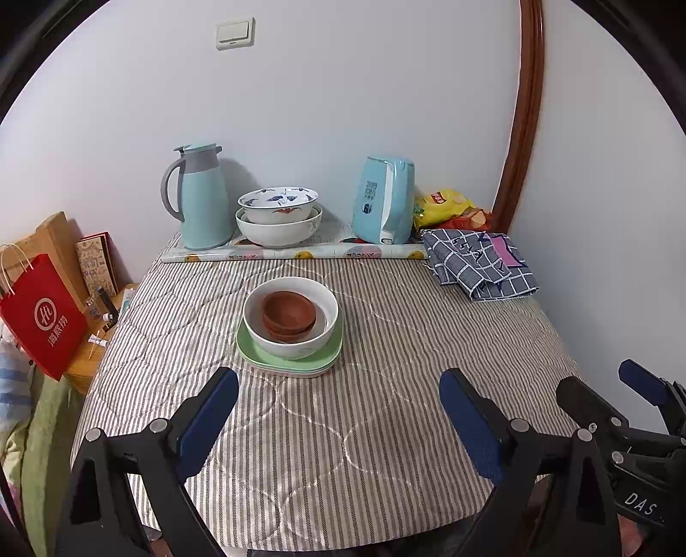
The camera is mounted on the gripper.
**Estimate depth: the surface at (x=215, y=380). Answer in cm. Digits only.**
9.3

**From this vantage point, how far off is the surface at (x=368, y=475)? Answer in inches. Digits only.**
9.6

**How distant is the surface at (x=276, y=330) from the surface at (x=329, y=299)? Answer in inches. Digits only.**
3.3

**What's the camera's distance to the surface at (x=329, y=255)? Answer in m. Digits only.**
0.540

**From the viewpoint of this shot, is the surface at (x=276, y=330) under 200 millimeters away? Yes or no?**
No

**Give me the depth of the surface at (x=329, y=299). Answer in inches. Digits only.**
13.9

